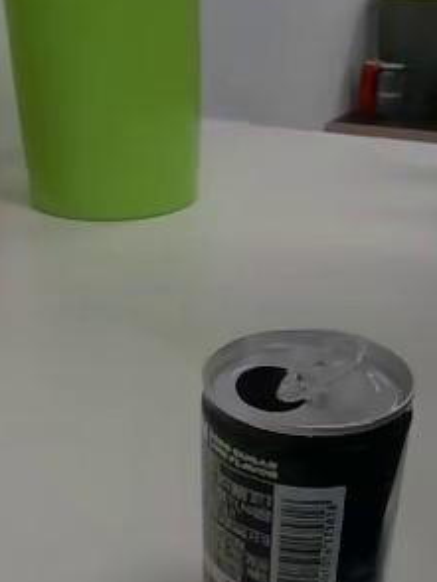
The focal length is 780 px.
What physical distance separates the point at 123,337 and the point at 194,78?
292mm

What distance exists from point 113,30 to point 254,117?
0.76 metres

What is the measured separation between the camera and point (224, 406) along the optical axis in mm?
181

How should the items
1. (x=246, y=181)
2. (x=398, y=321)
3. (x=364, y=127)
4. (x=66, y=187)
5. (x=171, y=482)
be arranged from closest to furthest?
(x=171, y=482), (x=398, y=321), (x=66, y=187), (x=246, y=181), (x=364, y=127)

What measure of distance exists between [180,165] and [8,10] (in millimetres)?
172

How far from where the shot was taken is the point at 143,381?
0.40 metres

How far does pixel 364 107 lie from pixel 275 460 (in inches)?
65.76

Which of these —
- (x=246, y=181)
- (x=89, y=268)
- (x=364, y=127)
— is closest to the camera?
(x=89, y=268)

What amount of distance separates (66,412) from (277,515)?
21.2cm

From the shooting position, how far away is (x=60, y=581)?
0.861ft

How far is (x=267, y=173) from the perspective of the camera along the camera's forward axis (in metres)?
0.80

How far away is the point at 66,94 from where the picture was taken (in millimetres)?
624

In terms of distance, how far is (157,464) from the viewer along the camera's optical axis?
33.0 cm

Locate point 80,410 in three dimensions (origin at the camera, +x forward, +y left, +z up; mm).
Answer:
(373, 67, -58)

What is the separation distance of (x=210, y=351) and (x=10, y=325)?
126mm

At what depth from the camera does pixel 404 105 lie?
1771 millimetres

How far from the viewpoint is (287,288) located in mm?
518

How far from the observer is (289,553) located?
0.595 feet

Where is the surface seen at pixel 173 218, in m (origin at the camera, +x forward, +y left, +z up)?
(0.666, 0.038, 0.058)

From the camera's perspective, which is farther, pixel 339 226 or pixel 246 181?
pixel 246 181

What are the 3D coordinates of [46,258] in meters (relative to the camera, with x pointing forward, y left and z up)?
(0.581, 0.126, 0.023)

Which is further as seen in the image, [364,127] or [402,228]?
[364,127]

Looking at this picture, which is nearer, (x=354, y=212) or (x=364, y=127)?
(x=354, y=212)
